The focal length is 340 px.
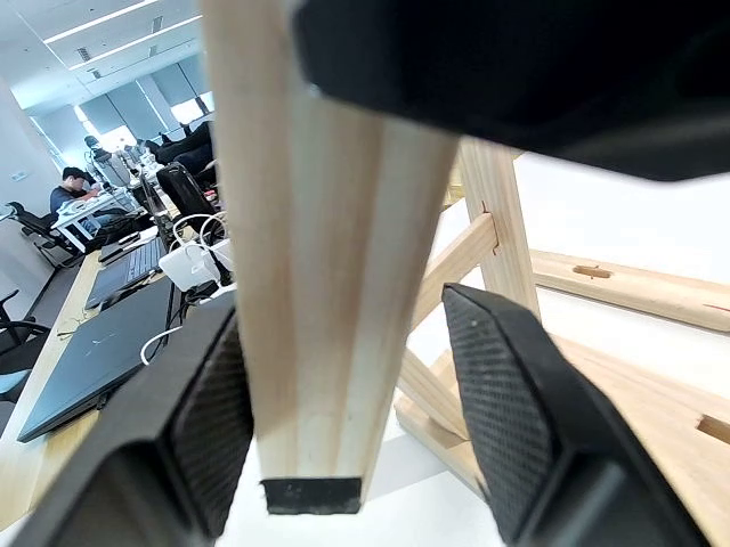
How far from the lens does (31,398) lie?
0.624 metres

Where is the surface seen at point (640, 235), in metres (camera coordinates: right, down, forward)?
(0.305, -0.051, 0.380)

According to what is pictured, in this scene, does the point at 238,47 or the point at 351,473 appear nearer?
the point at 238,47

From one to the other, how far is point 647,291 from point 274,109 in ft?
1.227

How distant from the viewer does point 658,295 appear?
11.79 inches

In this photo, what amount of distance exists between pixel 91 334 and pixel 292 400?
827mm

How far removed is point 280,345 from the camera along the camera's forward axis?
7.1 centimetres

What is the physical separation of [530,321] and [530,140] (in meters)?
0.040

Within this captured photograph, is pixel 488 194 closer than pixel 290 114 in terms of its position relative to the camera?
No

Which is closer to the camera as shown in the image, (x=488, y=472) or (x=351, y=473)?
(x=488, y=472)

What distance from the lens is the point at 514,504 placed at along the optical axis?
62mm

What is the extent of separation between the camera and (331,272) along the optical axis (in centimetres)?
6.3

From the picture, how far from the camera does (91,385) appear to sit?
1.760 ft

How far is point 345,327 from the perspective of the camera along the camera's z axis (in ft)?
0.230

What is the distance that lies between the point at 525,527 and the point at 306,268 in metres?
0.059

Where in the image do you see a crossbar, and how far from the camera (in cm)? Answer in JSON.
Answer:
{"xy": [451, 268], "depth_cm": 23.5}

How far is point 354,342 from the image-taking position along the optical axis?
0.072 m

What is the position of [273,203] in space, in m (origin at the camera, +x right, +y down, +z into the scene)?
(-0.014, -0.013, 0.055)
